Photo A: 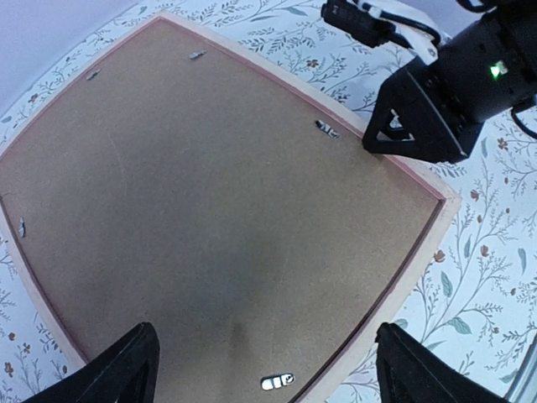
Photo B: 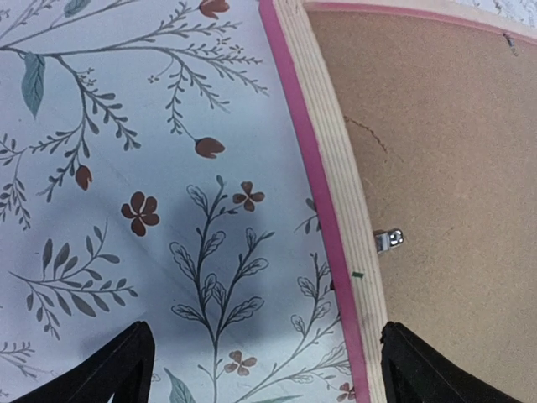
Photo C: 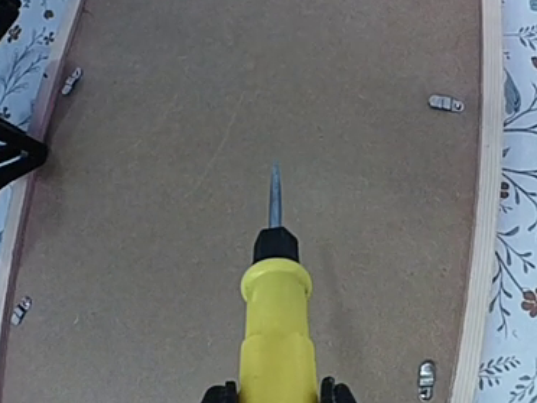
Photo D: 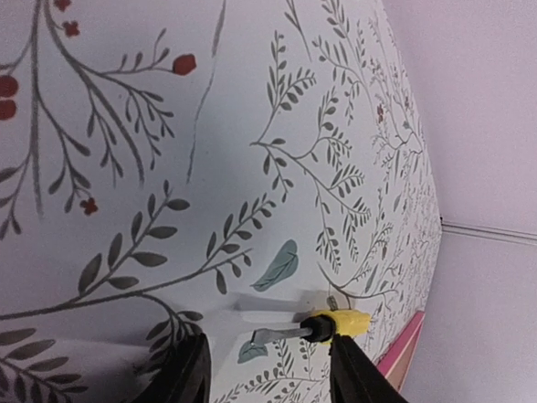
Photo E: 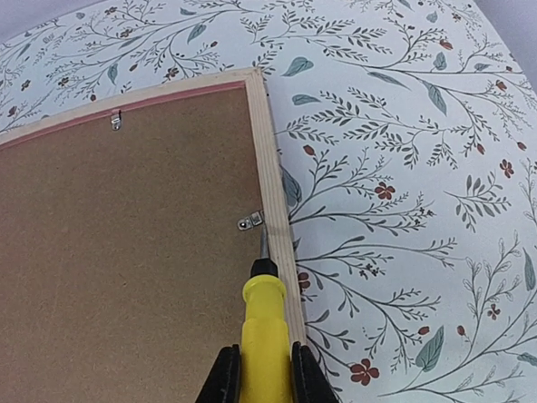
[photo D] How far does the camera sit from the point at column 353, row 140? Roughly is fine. about 177 mm
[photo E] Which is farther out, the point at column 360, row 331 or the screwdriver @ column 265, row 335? the point at column 360, row 331
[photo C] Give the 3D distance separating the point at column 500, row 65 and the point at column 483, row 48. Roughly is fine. about 16 mm
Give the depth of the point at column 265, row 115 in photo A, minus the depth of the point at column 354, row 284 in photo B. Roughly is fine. 150 mm
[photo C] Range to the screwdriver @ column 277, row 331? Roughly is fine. about 109 mm
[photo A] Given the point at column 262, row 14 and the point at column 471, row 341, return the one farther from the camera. the point at column 262, row 14
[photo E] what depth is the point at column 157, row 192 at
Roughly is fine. about 208 mm
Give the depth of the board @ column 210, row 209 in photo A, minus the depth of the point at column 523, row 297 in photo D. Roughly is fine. -472 mm
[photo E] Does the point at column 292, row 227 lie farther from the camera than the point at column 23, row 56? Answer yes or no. no
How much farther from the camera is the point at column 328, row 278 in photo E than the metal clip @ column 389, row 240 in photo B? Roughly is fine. 81 mm
